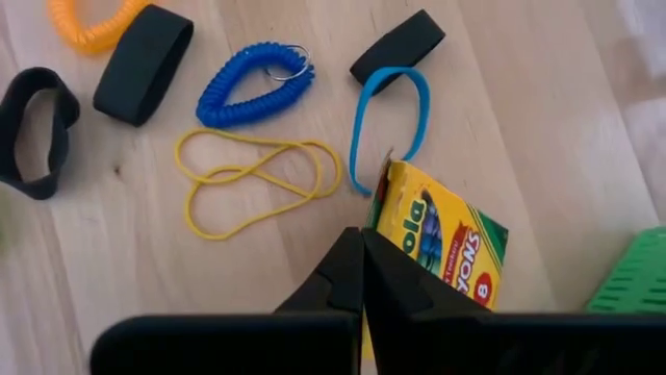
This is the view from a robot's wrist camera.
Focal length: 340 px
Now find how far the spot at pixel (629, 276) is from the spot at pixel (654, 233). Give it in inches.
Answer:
1.5
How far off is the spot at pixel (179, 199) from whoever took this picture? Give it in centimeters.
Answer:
16.1
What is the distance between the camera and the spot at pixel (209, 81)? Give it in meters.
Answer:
0.166
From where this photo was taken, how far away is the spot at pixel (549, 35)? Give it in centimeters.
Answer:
21.9
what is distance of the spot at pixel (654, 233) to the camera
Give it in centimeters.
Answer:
19.9
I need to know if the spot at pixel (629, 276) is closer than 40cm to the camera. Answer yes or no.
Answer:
yes
